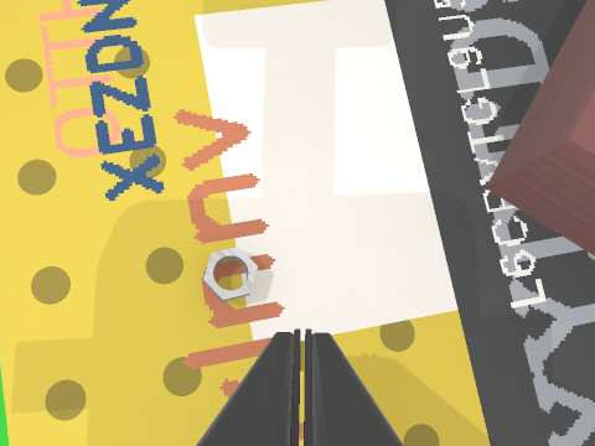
Measured point to point, the surface at x=569, y=425 and the nut located at x=239, y=258 are 7.8 cm apart.
Relative to the camera, the surface at x=383, y=129 sits at a depth of 14.1 cm.
The range from the camera to the nut located at x=239, y=258 is 12.6 cm.
